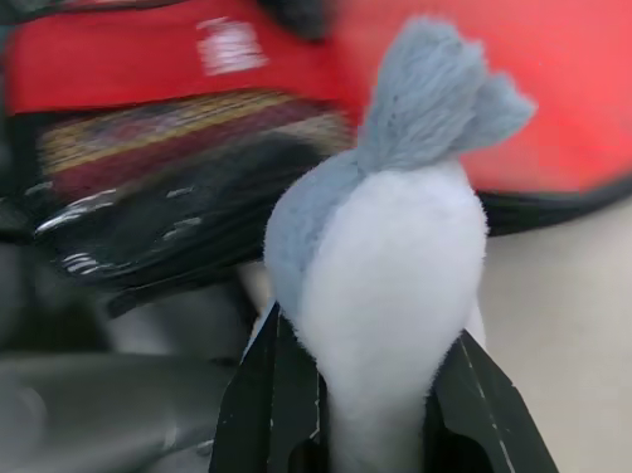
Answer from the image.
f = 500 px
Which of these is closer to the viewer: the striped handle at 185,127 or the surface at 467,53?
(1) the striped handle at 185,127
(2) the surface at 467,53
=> 2
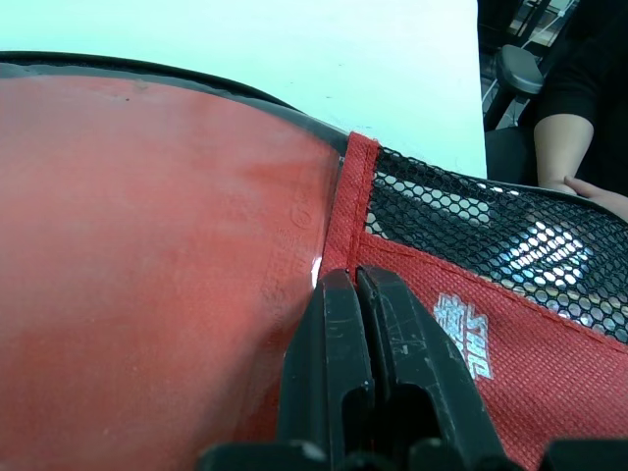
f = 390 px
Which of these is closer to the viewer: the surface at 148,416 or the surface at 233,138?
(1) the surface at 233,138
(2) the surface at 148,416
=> 2
